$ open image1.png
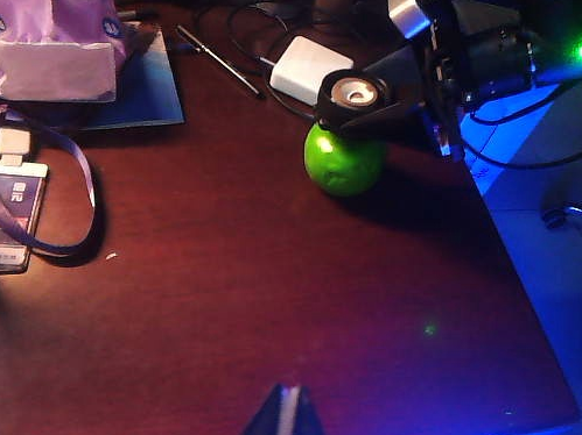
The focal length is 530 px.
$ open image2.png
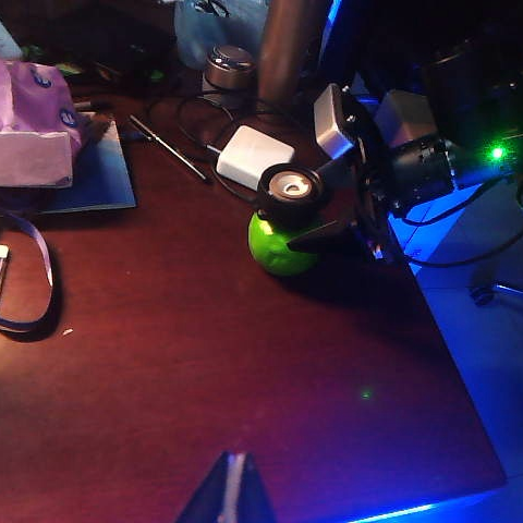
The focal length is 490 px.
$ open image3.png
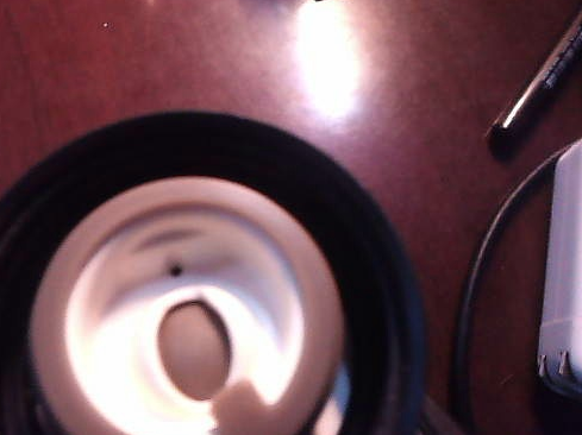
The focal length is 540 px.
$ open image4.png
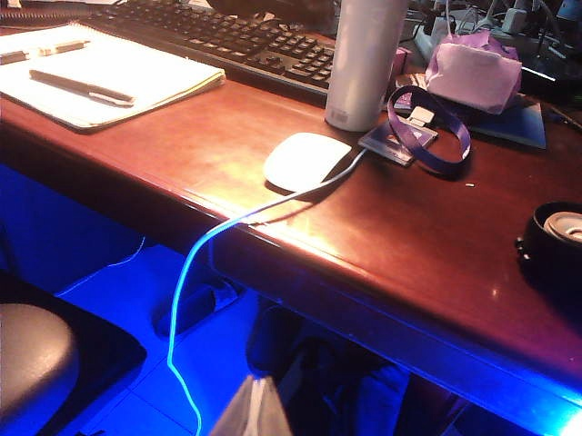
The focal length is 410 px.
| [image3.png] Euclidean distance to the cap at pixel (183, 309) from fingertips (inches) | 1 |
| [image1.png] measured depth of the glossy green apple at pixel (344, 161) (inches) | 19 |
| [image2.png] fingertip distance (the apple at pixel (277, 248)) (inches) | 16 |
